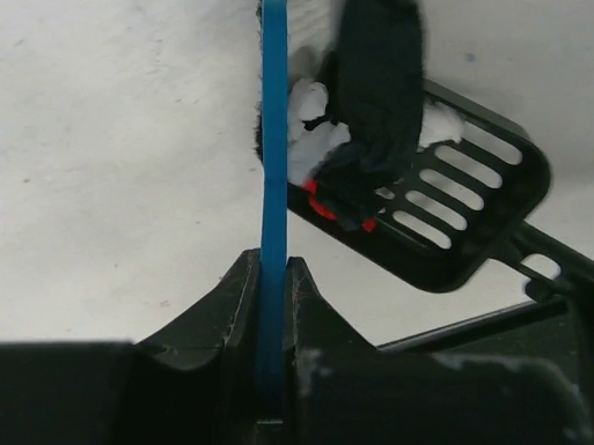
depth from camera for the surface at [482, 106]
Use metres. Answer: 0.218 metres
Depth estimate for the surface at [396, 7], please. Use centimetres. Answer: 17.5 centimetres
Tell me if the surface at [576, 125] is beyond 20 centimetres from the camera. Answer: yes
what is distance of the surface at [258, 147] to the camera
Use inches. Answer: 9.4 inches
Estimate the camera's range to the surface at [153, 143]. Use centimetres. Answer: 23.6 centimetres
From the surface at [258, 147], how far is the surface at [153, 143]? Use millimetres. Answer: 55 millimetres
